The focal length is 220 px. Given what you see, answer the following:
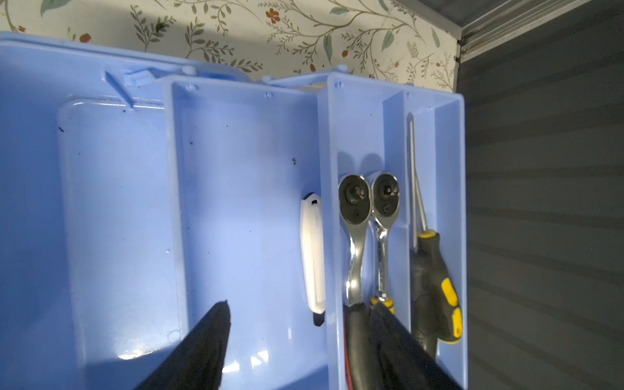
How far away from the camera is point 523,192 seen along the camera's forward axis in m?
0.321

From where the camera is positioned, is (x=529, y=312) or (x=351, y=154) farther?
(x=529, y=312)

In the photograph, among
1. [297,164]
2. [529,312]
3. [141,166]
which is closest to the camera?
[297,164]

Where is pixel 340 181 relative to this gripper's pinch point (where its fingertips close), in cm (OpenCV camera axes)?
(2.5, -5.6, 4.0)

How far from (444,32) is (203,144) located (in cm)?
41.2

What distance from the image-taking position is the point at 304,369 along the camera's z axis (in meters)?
0.180

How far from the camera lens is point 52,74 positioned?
0.138m

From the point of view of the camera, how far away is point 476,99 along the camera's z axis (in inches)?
15.52

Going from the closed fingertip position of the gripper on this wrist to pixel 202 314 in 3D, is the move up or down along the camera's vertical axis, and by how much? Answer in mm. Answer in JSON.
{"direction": "down", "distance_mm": 28}

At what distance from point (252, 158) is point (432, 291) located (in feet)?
0.540

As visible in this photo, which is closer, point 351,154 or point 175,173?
point 175,173

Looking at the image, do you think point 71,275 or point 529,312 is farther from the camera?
point 529,312

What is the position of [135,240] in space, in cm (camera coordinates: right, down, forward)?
(-14.6, 4.1, 19.4)

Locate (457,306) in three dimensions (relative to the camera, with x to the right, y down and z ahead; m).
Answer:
(0.119, 0.083, 0.166)

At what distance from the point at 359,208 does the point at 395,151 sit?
0.178ft

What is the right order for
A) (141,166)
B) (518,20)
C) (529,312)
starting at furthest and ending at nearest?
(518,20) > (529,312) > (141,166)

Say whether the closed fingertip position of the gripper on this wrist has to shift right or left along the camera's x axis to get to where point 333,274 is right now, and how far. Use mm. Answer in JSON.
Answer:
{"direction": "right", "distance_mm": 20}

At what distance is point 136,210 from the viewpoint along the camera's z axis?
0.194 metres

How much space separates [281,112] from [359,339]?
0.158 m

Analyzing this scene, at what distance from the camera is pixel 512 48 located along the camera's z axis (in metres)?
0.352

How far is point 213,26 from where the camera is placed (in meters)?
0.218

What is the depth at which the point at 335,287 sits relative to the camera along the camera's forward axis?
5.05 inches

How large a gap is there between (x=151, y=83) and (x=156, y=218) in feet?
0.367

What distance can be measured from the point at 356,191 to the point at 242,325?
0.401 feet

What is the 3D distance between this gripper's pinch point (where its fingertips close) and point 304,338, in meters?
0.105

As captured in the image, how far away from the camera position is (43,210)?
15.2 cm

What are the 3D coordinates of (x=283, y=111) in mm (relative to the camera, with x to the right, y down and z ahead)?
(-13, -56, 165)
